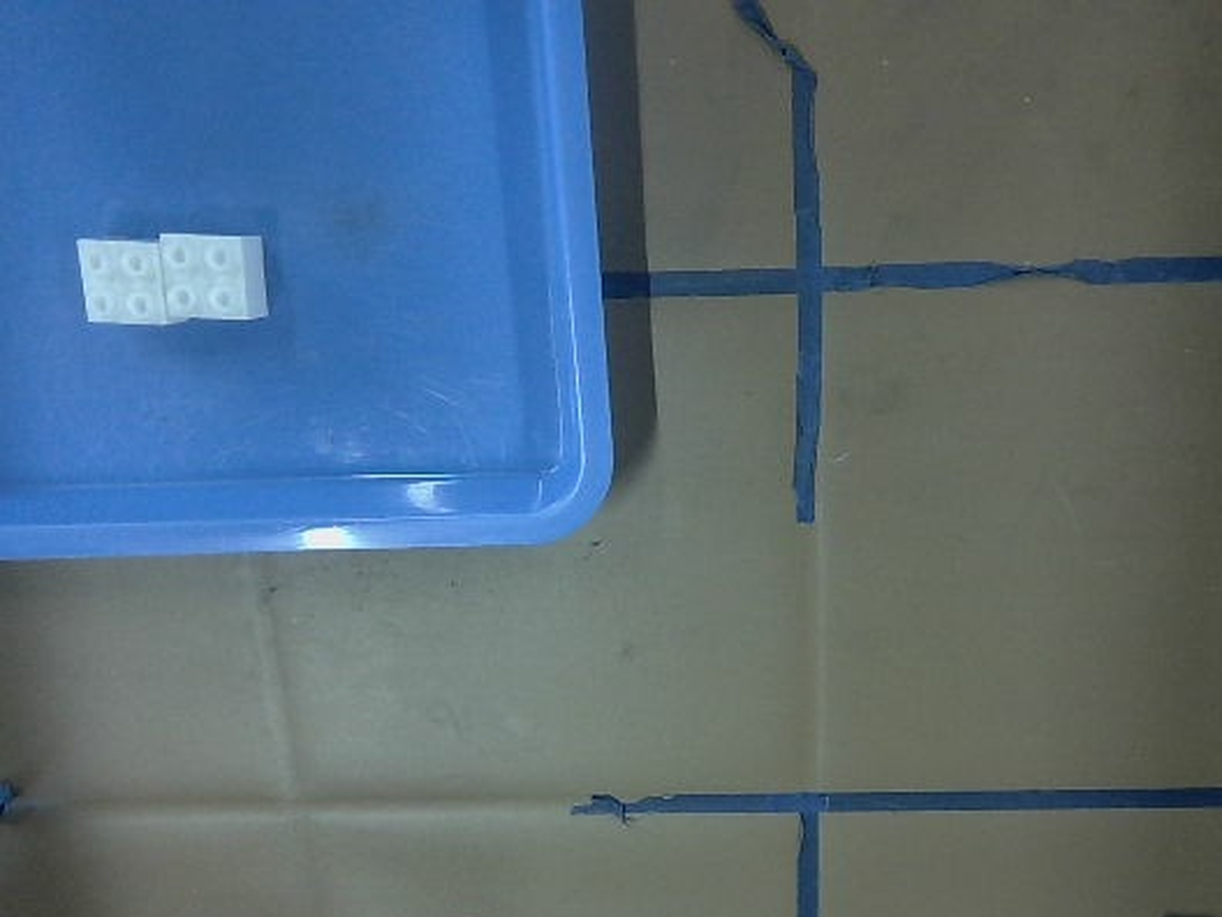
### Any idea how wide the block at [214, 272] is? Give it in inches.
About 1.4 inches

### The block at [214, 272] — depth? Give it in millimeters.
About 417 millimeters

